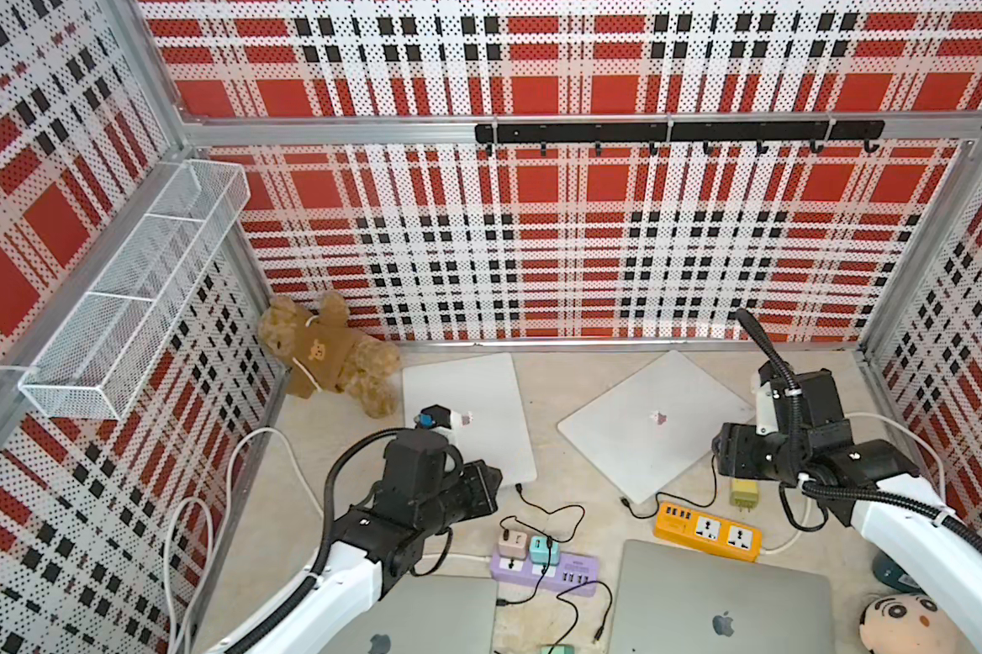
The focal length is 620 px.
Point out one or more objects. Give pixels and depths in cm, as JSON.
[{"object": "black charger cable", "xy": [567, 593], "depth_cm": 87.9}, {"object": "silver apple laptop", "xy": [728, 631], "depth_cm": 86.2}, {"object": "white wire mesh shelf", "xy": [109, 334], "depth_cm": 72.5}, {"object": "brown teddy bear", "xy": [320, 350], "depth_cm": 111.7}, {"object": "purple power strip", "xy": [571, 572], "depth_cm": 90.2}]
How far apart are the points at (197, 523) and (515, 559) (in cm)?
51.7
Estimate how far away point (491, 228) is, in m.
1.080
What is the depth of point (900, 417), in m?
1.181
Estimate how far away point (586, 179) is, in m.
1.009
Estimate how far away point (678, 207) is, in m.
1.053
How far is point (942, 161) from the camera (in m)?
0.977
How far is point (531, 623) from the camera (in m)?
0.890
